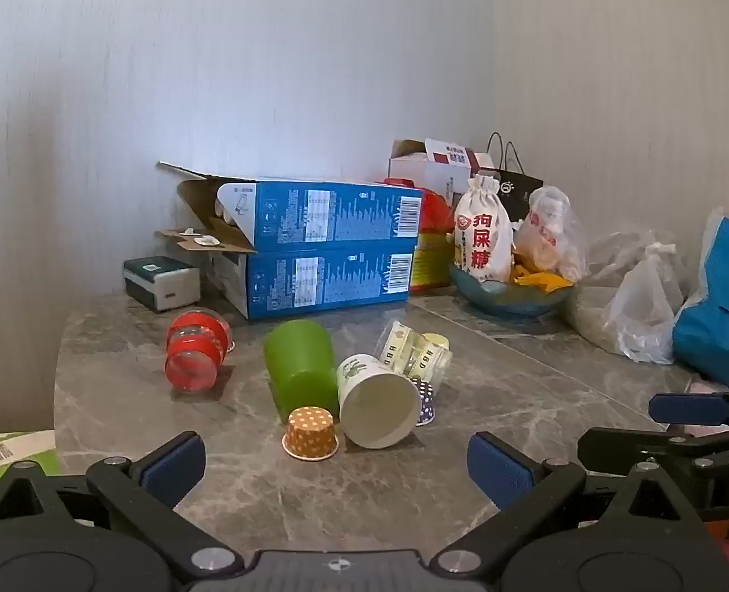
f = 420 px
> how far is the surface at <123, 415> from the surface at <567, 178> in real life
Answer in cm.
About 112.0 cm.
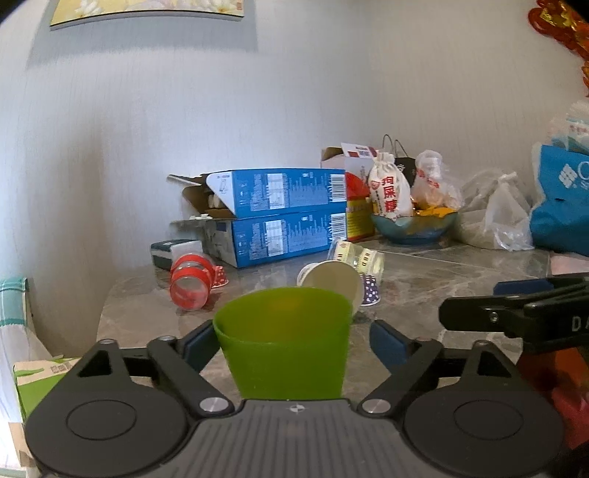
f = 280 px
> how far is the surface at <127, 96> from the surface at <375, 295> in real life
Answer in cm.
About 79.1 cm.
